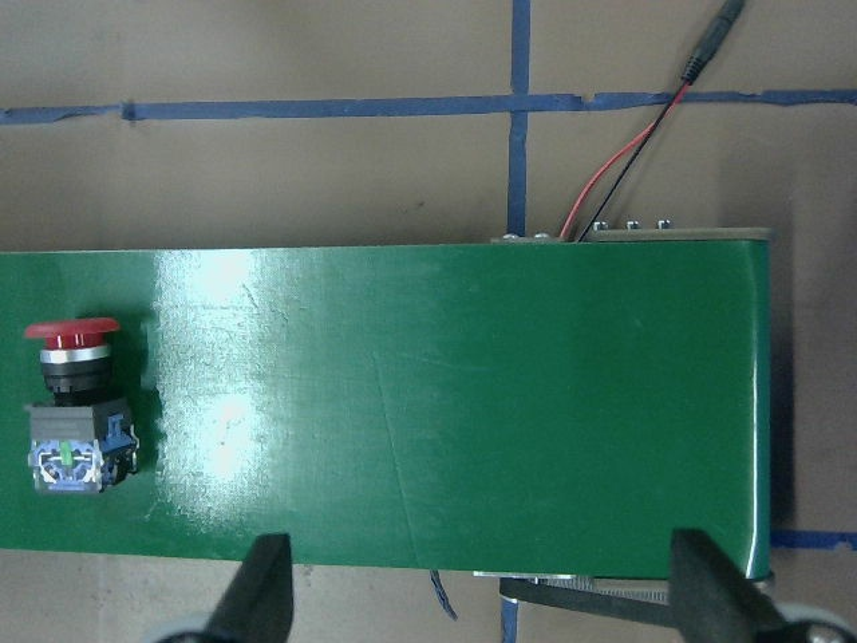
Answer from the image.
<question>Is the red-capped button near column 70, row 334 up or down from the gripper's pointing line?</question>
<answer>Up.</answer>
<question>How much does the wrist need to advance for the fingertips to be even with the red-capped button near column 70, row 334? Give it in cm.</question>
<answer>13.4 cm.</answer>
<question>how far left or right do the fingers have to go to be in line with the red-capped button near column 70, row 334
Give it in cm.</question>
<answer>18.1 cm left.</answer>
